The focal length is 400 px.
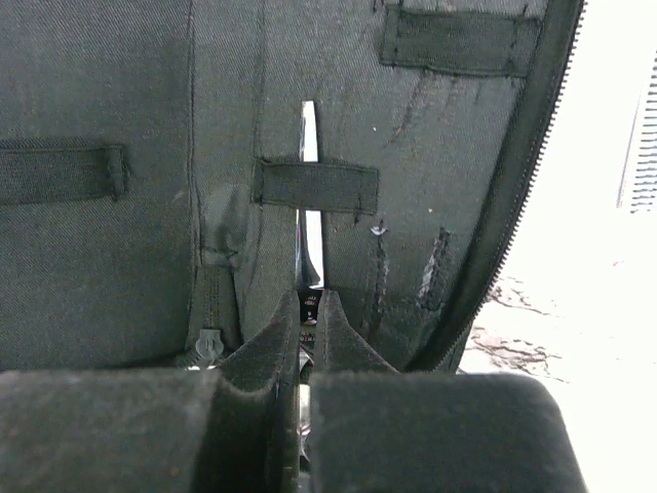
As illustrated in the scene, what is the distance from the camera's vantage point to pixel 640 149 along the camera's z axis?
122 millimetres

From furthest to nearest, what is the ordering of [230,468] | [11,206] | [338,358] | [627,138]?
[11,206], [627,138], [338,358], [230,468]

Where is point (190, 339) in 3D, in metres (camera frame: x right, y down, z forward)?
(-0.060, 0.039, 0.171)

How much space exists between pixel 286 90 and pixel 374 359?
0.313ft

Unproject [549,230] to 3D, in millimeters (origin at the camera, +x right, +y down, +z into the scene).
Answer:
(74, -6, 135)

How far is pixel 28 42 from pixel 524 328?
20.3 centimetres

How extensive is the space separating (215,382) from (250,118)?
121 millimetres

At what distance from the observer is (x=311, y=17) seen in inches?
4.97

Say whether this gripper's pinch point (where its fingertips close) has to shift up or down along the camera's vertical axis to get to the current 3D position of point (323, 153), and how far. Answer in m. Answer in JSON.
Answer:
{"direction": "up", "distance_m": 0.053}

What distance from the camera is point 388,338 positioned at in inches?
6.27

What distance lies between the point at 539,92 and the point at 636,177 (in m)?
0.04

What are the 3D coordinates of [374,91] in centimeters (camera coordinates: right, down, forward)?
(1.4, -5.1, 13.1)

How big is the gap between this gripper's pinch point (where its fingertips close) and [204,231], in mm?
51

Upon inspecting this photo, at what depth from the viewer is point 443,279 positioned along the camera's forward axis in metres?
0.15

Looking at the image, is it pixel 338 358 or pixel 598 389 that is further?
pixel 598 389

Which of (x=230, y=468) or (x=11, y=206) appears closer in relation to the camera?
(x=230, y=468)

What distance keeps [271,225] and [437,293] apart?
0.07 metres

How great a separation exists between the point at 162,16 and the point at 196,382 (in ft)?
0.47

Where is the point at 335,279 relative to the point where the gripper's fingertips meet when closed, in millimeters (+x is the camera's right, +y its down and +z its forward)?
(8, -8, 4)

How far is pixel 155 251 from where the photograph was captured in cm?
16.2

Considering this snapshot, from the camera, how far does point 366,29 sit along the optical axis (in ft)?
0.41

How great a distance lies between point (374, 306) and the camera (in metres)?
0.15

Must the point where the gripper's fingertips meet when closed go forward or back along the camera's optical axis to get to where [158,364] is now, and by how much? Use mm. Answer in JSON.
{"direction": "forward", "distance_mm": 26}

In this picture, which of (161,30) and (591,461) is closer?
(161,30)

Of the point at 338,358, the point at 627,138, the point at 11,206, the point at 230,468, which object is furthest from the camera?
the point at 11,206

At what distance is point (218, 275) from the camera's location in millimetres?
161

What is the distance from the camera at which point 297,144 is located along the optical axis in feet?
0.46
